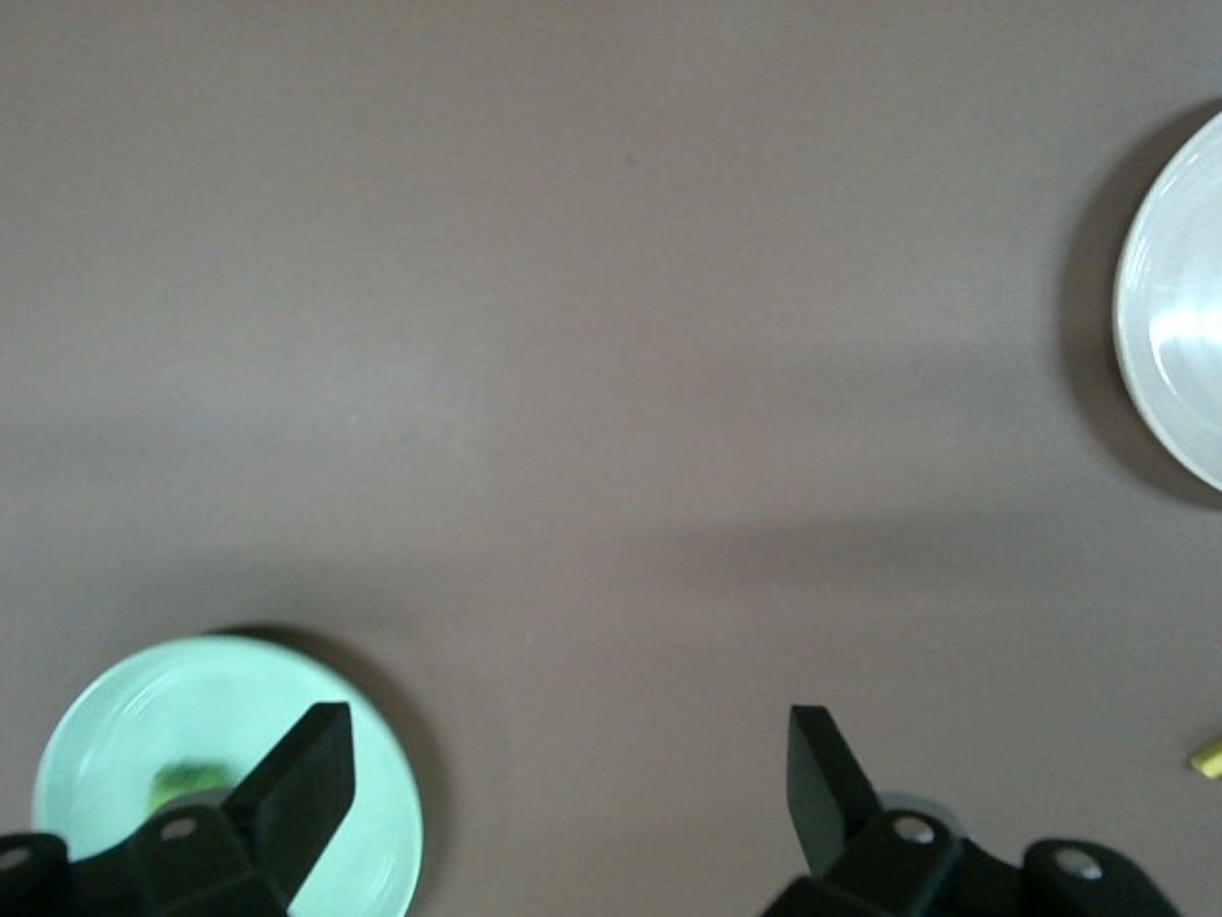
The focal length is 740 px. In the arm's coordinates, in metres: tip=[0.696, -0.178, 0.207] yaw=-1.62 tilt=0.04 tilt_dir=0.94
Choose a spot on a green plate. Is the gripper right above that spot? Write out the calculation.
Green plate: at (115, 734)
Where the gripper would land: (612, 562)
Error right in the image ≈ -0.265 m
Error up in the image ≈ -0.087 m
Image right, in the arm's axes = (cos(yaw), sin(yaw)) = (cos(-1.62), sin(-1.62)) = (-0.049, -0.999)
Image up, in the arm's axes = (-sin(yaw), cos(yaw)) = (0.999, -0.049)
Move = error right × image right + error up × image up = -0.265 × (-0.049, -0.999) + (-0.087) × (0.999, -0.049) = (-0.074, 0.269) m
Target = tip + move = (0.696, -0.178) + (-0.074, 0.269) = (0.622, 0.091) m
Distance to move = √((-0.074)² + 0.269²) = 0.279 m
Lined up (within 0.02 m)? 0.279 ≥ 0.02, so no
